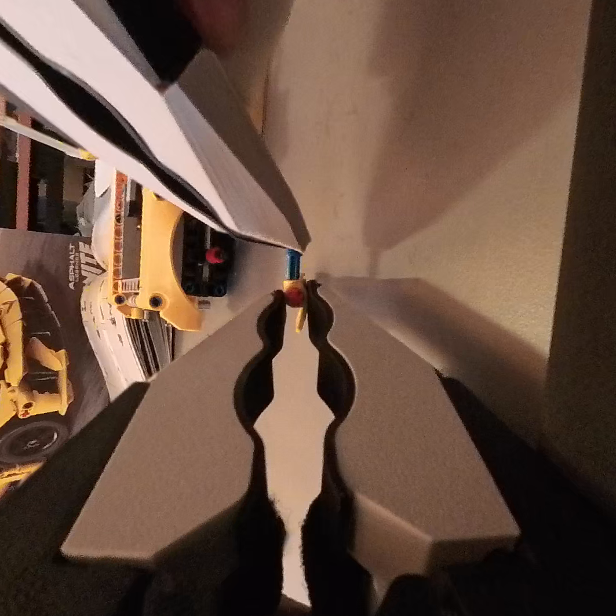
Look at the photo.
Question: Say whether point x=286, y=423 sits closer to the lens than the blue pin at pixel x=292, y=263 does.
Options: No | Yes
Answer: No

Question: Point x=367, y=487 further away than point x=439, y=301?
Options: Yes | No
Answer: No

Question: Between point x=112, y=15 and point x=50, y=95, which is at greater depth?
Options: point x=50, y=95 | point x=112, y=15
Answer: point x=50, y=95

